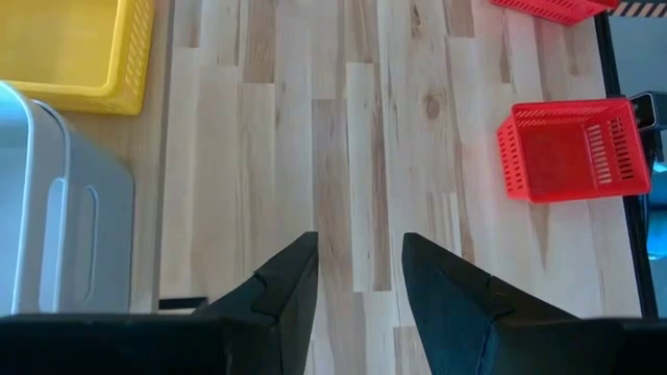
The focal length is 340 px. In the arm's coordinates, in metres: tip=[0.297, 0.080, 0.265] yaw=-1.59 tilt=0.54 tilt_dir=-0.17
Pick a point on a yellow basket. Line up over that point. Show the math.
Yellow basket: pixel (75, 42)
Spot straight below the gripper: (324, 253)
Offset right in the picture ≈ -0.200 m
Offset up in the picture ≈ 0.160 m
Picture right, in the arm's axes = (cos(yaw), sin(yaw)) = (cos(-1.59), sin(-1.59)) = (-0.019, -1.000)
Picture up, in the arm's axes = (-sin(yaw), cos(yaw)) = (1.000, -0.019)
Move = offset right × picture right + offset up × picture up = -0.200 × (-0.019, -1.000) + 0.160 × (1.000, -0.019) = (0.164, 0.197) m
Target = tip + move = (0.297, 0.080) + (0.164, 0.197) = (0.461, 0.277) m
Distance to move = √(0.164² + 0.197²) = 0.256 m
Lined up before the move (within 0.02 m)? 0.256 ≥ 0.02, so no
